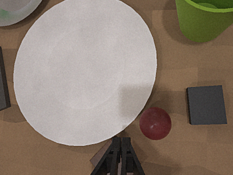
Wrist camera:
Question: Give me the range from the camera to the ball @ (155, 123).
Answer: ~185 mm.

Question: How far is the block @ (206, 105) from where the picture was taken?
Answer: ~188 mm.

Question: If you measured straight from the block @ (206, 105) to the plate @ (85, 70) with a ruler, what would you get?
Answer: ~168 mm.

